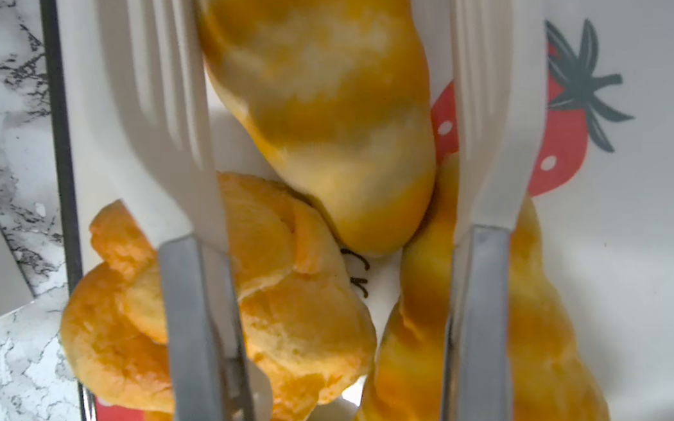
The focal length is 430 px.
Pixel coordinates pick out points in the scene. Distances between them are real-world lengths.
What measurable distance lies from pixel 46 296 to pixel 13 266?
0.017m

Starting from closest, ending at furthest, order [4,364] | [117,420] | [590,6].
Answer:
1. [590,6]
2. [117,420]
3. [4,364]

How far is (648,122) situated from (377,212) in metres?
0.088

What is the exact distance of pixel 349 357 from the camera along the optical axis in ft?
0.390

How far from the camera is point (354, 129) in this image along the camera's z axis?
114 mm

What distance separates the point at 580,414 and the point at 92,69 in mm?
131

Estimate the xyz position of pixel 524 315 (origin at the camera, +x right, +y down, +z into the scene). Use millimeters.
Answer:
(51, 27, 112)

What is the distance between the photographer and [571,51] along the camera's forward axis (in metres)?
0.130

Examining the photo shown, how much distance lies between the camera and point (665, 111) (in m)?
0.127

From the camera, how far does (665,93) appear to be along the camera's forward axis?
4.97 inches

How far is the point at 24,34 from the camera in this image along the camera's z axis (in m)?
0.170

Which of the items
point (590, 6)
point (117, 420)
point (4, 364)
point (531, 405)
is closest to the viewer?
point (531, 405)

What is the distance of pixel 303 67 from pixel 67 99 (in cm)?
9.3

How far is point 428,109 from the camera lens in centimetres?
12.6

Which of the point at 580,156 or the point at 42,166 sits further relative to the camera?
the point at 42,166

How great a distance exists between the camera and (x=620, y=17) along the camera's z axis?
0.413 ft

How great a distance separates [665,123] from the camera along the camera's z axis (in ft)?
0.418

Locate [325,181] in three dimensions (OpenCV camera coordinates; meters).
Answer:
(-0.003, -0.007, 0.121)

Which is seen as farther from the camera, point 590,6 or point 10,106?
point 10,106

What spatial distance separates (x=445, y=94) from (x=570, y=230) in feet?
0.192

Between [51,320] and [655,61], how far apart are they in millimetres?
242

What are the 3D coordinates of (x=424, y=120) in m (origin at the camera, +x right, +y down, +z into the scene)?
(0.025, -0.024, 0.122)
